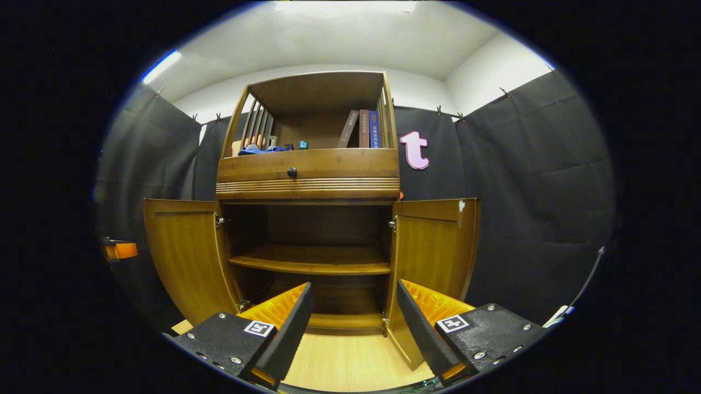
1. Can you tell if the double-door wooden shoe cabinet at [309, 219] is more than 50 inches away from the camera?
No
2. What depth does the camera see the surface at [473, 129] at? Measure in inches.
39.4 inches
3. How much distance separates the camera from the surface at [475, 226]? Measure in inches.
6.8 inches
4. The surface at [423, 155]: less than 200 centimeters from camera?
Yes
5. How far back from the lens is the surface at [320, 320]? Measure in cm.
55.3 centimeters
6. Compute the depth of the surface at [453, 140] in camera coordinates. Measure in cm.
111.2 centimeters
